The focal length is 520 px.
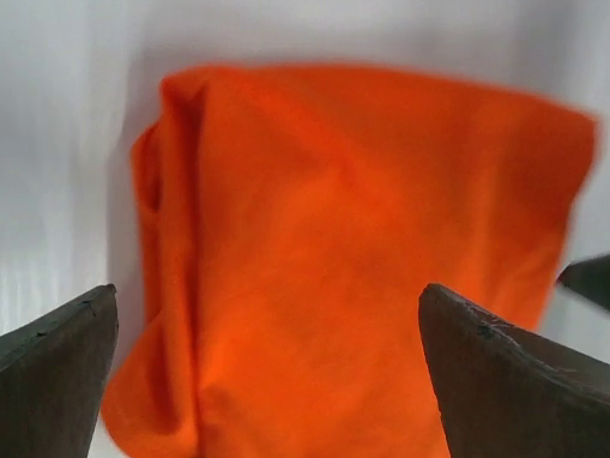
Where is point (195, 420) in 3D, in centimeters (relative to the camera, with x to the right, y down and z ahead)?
(-3.9, 6.7, 17.9)

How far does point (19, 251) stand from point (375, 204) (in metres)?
0.133

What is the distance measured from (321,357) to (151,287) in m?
0.079

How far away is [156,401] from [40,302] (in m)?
0.052

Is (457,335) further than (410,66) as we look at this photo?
No

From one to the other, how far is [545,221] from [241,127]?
0.608 ft

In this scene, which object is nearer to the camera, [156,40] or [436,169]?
[156,40]

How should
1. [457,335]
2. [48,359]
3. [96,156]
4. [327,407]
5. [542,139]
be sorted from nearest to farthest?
[48,359] < [457,335] < [96,156] < [327,407] < [542,139]

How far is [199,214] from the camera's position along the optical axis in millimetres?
172

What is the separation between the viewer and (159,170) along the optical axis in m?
0.169

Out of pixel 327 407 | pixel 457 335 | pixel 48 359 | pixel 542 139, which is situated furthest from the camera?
pixel 542 139

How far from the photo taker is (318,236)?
19.8cm

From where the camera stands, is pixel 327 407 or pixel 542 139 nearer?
pixel 327 407

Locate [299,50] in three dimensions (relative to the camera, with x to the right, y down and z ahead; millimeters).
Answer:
(-3, -69, 201)

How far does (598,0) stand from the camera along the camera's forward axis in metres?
0.316

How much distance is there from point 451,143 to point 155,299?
5.81 inches

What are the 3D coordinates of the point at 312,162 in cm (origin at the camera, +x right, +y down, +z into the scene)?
(0.2, -2.4, 19.0)

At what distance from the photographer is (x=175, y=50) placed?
172 mm

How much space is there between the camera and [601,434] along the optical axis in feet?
0.229

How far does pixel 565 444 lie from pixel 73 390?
9.7 cm

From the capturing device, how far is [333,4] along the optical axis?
205 mm

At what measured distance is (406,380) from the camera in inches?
9.79

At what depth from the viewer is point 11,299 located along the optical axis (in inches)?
6.29
